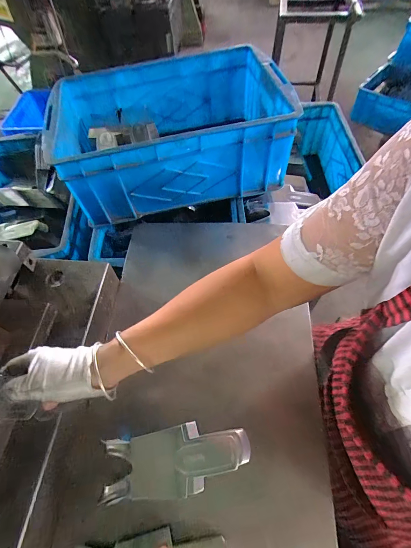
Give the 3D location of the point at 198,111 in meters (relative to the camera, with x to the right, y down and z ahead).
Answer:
(-0.018, -0.423, 0.725)

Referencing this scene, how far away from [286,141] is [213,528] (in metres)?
0.605

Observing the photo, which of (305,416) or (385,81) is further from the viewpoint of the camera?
(385,81)

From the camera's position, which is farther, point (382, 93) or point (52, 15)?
point (382, 93)

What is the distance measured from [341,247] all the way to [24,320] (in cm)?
42.6

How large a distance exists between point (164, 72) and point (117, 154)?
0.992 feet

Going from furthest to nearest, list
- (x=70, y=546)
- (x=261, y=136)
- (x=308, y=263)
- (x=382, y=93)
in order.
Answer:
(x=382, y=93)
(x=261, y=136)
(x=70, y=546)
(x=308, y=263)

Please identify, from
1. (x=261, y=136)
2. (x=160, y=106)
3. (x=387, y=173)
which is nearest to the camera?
(x=387, y=173)

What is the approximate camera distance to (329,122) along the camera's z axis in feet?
2.604

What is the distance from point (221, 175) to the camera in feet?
1.854

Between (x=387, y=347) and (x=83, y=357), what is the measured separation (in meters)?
0.283

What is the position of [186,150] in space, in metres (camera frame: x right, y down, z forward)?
(-0.033, -0.219, 0.494)

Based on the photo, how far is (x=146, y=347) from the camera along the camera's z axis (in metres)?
0.299

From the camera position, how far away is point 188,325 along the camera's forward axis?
1.004 feet

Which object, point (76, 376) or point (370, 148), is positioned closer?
point (76, 376)

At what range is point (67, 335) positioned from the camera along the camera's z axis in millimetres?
412

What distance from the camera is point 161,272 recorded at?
0.548 m

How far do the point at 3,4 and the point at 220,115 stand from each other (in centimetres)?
105.4

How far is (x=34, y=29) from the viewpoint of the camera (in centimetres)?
115.6

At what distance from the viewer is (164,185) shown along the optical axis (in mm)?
548

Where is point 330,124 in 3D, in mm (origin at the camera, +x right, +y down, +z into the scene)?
(355, -422, 788)

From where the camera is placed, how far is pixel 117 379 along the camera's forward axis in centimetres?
30.3

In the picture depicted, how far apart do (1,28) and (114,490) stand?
1.753 metres
